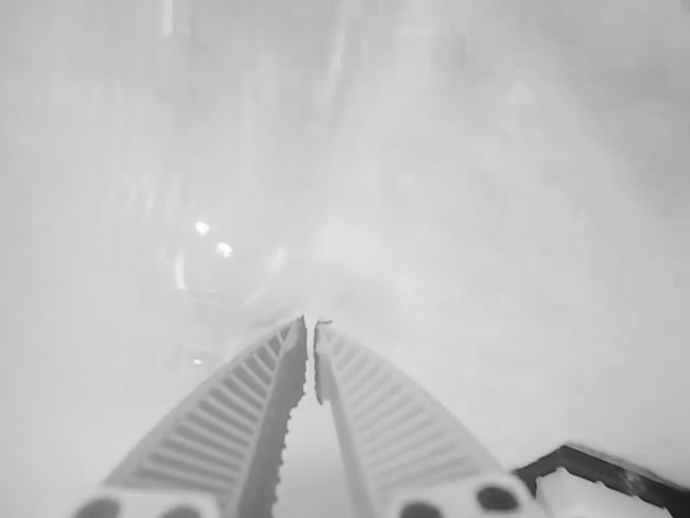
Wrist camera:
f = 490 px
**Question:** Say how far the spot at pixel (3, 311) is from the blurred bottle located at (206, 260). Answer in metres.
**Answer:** That's roughly 0.062 meters.

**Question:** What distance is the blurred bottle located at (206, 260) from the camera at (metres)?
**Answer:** That's 0.140 meters.

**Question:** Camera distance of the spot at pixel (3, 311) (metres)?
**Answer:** I'd say 0.142 meters.

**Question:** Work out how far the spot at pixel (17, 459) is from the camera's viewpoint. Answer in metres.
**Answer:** Close to 0.168 meters.

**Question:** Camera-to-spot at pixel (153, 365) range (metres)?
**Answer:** 0.155 meters.

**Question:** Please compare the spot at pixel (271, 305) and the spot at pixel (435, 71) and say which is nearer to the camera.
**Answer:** The spot at pixel (435, 71), I think.

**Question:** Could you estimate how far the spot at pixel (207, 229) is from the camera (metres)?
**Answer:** The spot at pixel (207, 229) sits about 0.136 meters away.

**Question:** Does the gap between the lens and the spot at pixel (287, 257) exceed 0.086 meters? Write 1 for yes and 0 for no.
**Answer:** 1

